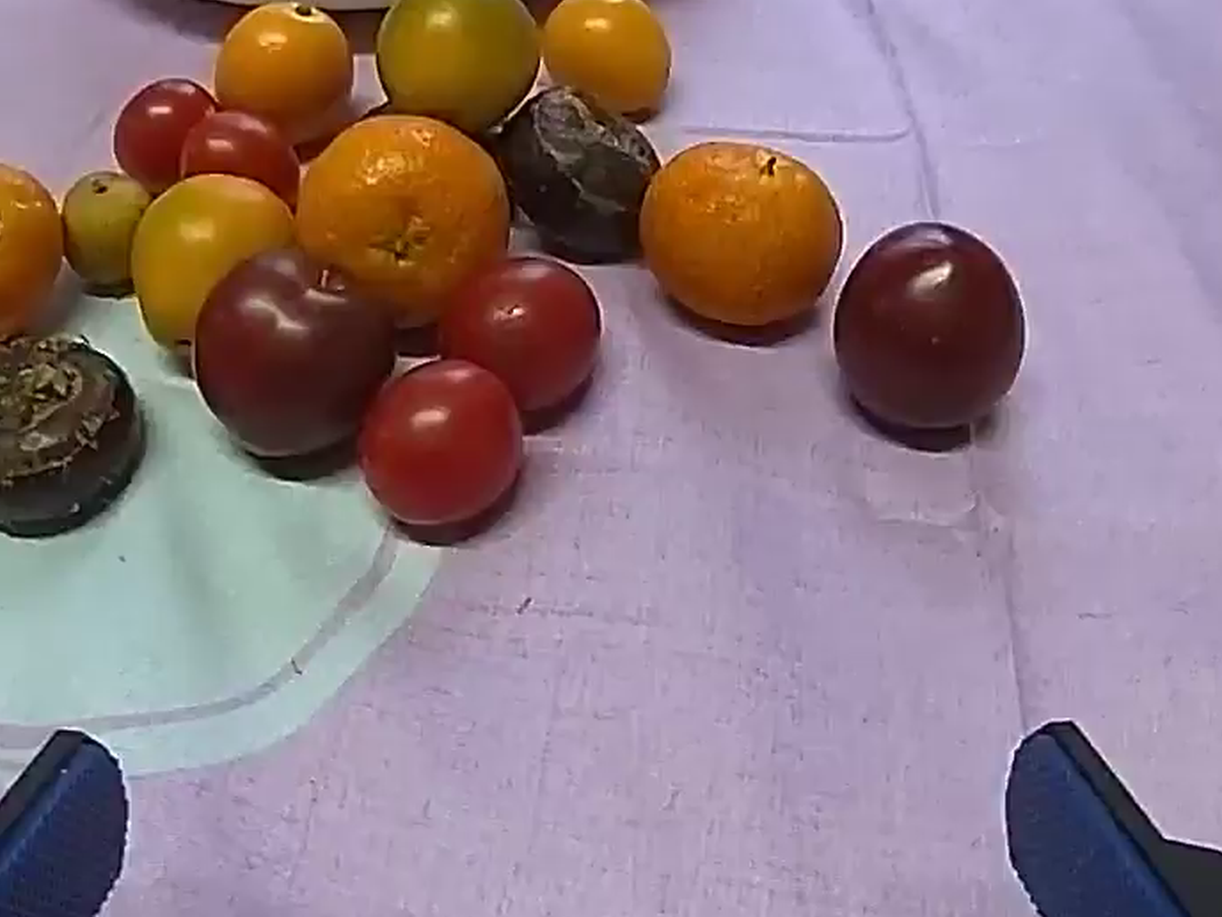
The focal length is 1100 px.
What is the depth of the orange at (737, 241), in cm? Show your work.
Actual size ≈ 4.1 cm
Edges: (712, 327), (766, 148)
Apparent size = √((766 − 712)² + (327 − 148)²) = 187 px
Depth = focal length × actual size / apparent size = 1100 × 4.1 / 187 = 24.1 cm
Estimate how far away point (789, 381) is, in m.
0.230
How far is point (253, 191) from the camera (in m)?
0.224
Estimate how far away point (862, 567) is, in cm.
19.7
